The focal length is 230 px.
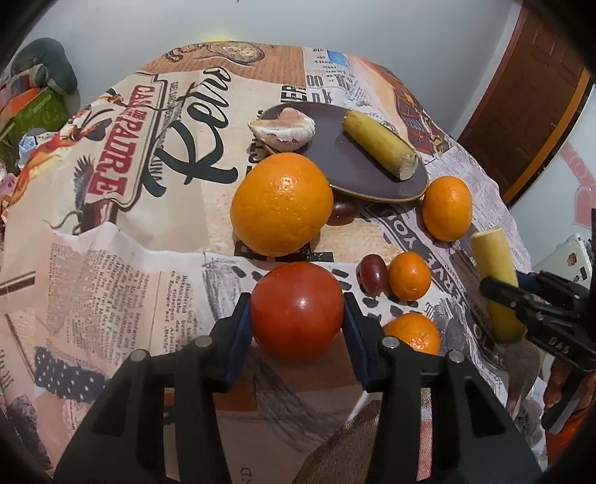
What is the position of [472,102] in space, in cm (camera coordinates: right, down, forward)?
(158.4, -125.2, 134.9)

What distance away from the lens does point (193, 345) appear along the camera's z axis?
7.2 cm

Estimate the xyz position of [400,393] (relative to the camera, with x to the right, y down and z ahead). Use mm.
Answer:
(30, 45, 51)

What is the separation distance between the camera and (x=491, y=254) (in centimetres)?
13.9

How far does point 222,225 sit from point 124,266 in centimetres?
7.5

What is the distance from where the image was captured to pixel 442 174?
0.261 metres

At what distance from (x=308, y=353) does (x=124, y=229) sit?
0.476 ft

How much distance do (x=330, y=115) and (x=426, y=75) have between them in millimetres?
1630

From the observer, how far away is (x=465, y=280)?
0.174 meters

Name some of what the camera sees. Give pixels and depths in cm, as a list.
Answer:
- dark plate (372, 175): 21.5 cm
- printed cloth (122, 260): 11.4 cm
- grape (374, 273): 14.3 cm
- peeled citrus segment (283, 128): 18.4 cm
- tomato (297, 308): 9.2 cm

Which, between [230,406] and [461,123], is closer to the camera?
[230,406]

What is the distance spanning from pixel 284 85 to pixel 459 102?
2045mm

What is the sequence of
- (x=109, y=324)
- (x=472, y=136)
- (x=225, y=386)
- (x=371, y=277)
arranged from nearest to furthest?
(x=225, y=386) → (x=109, y=324) → (x=371, y=277) → (x=472, y=136)

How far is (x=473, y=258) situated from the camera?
193 millimetres

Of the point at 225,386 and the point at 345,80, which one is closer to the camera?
the point at 225,386

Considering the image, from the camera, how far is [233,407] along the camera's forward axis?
3.46 inches

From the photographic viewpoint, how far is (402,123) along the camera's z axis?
322 millimetres

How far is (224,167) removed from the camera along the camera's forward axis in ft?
0.604
